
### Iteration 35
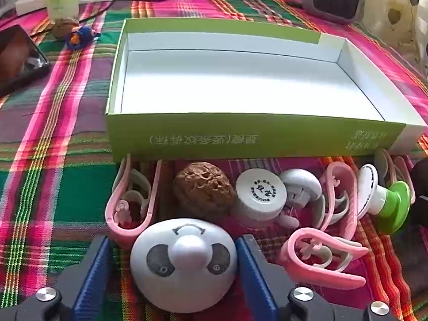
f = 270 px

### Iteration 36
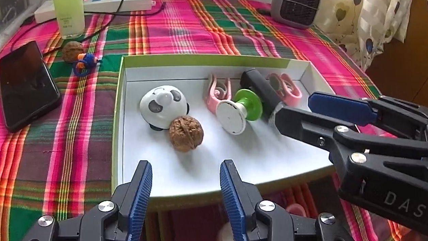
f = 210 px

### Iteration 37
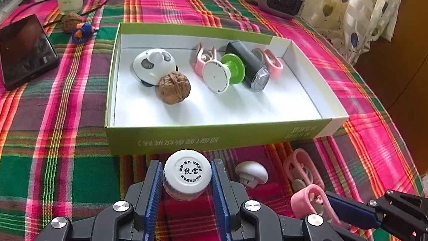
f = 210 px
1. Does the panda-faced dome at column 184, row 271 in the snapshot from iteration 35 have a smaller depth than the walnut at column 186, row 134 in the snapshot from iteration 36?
Yes.
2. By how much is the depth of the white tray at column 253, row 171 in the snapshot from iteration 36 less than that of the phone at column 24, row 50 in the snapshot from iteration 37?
2.7 centimeters.
